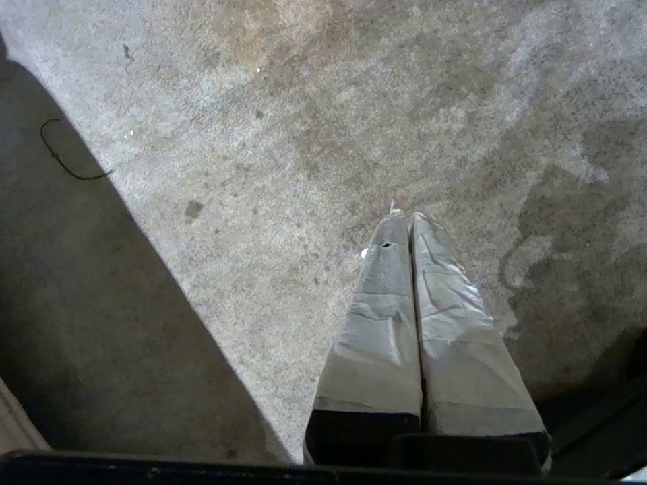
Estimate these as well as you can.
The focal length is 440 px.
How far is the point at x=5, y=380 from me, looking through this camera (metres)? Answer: Looks like 0.620 m.
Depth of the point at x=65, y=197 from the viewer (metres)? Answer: 0.568 m from the camera.
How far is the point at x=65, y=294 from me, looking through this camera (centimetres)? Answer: Around 58.8 cm.
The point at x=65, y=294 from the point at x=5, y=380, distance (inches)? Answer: Roughly 6.1 in in a straight line.
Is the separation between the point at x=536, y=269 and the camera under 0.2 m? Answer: no
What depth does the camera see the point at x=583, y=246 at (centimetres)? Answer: Approximately 48.2 cm.
